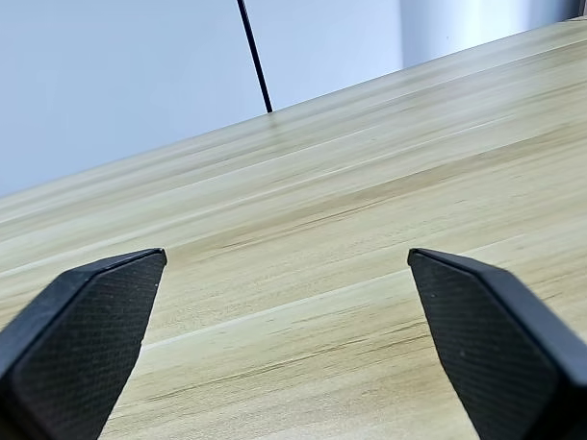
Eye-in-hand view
<question>Measure how far point (x=146, y=278) and point (x=395, y=372) are from each other.
a. 8.6 inches b. 3.2 inches c. 5.2 inches</question>
<answer>c</answer>
<question>How far is point (x=335, y=252) located from point (x=301, y=261)?
a. 1.2 inches b. 0.6 inches</question>
<answer>a</answer>
<question>Point (x=335, y=252) — depth?
a. 75.0 inches b. 9.8 inches c. 19.3 inches d. 38.0 inches</question>
<answer>b</answer>
<question>In terms of depth, which comes first from the camera: point (x=509, y=326) or point (x=146, y=278)?
a. point (x=146, y=278) b. point (x=509, y=326)</question>
<answer>b</answer>
<question>Which is closer: point (x=426, y=373), point (x=301, y=261)?
a. point (x=426, y=373) b. point (x=301, y=261)</question>
<answer>a</answer>
<question>Tell me the distance from the viewpoint to point (x=300, y=296).
a. 8.4 inches b. 15.4 inches c. 28.1 inches</question>
<answer>a</answer>
<question>Could you estimate how far point (x=395, y=372) is from the camera?
a. 5.9 inches b. 8.4 inches c. 4.2 inches</question>
<answer>a</answer>
<question>How far from point (x=426, y=373) is point (x=509, y=326)?
a. 4.4 inches b. 7.6 inches</question>
<answer>a</answer>
